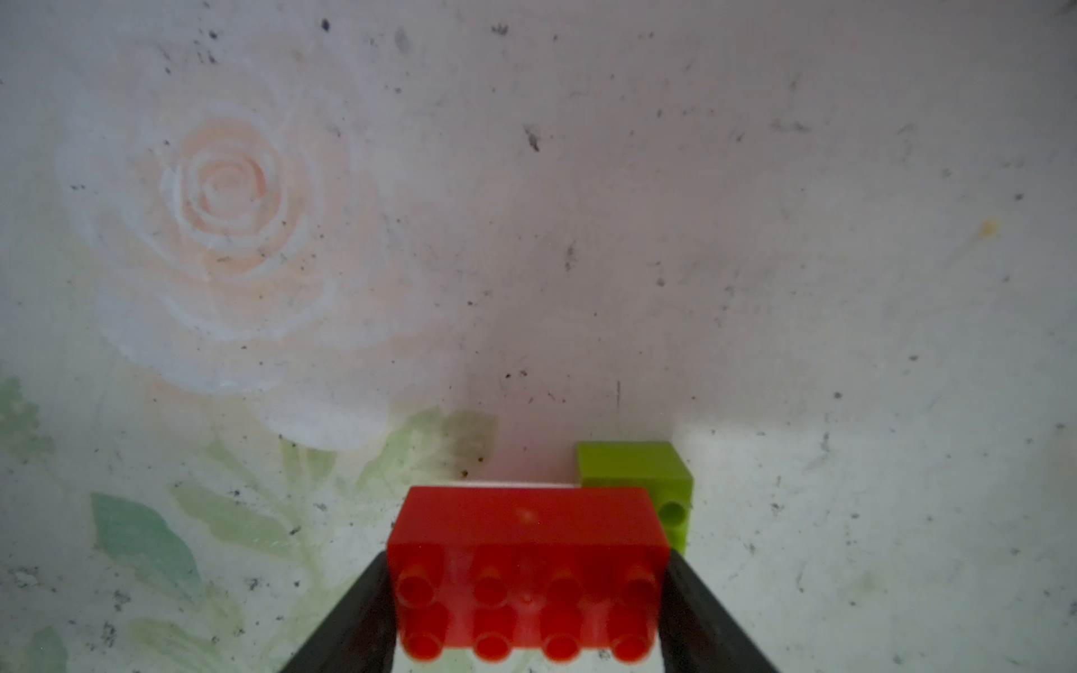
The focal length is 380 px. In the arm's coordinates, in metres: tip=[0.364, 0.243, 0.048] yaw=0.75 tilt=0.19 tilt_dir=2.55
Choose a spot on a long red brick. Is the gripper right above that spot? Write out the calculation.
Long red brick: pixel (524, 525)
Going straight down, the gripper lands at: (531, 566)
Error right in the image ≈ -0.001 m
Error up in the image ≈ 0.015 m
Image right, in the arm's axes = (cos(yaw), sin(yaw)) = (cos(0.75), sin(0.75)) = (0.732, 0.682)
Image up, in the arm's axes = (-sin(yaw), cos(yaw)) = (-0.682, 0.732)
Move = error right × image right + error up × image up = -0.001 × (0.732, 0.682) + 0.015 × (-0.682, 0.732) = (-0.011, 0.010) m
New position = tip + move = (0.364, 0.243) + (-0.011, 0.010) = (0.353, 0.253) m
Length of the move = √((-0.011)² + 0.010²) = 0.015 m
Lined up (within 0.02 m)? 0.015 < 0.02, so yes
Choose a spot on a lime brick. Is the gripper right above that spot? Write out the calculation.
Lime brick: pixel (636, 465)
Going straight down, the gripper lands at: (531, 566)
Error right in the image ≈ 0.030 m
Error up in the image ≈ 0.013 m
Image right, in the arm's axes = (cos(yaw), sin(yaw)) = (cos(0.75), sin(0.75)) = (0.732, 0.682)
Image up, in the arm's axes = (-sin(yaw), cos(yaw)) = (-0.682, 0.732)
Move = error right × image right + error up × image up = 0.030 × (0.732, 0.682) + 0.013 × (-0.682, 0.732) = (0.013, 0.030) m
New position = tip + move = (0.364, 0.243) + (0.013, 0.030) = (0.377, 0.273) m
Length of the move = √(0.013² + 0.030²) = 0.033 m
Lined up (within 0.02 m)? 0.033 ≥ 0.02, so no
